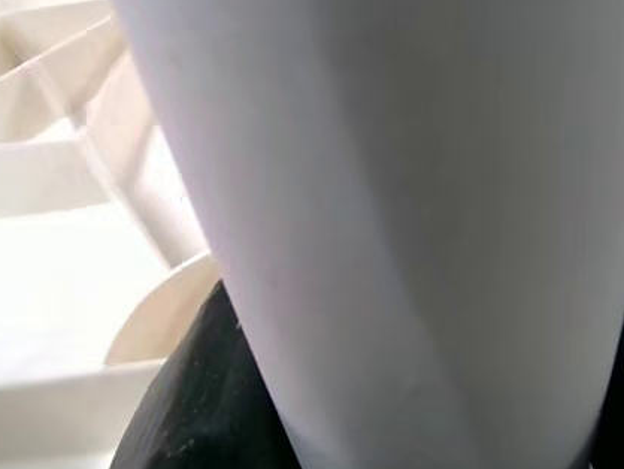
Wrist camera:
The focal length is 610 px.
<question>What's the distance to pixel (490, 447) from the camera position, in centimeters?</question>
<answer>around 5.5 cm</answer>
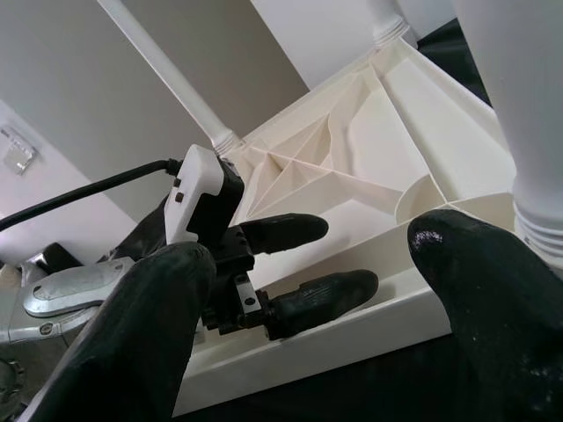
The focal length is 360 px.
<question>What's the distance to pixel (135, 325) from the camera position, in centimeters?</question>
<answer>around 6.3 cm</answer>
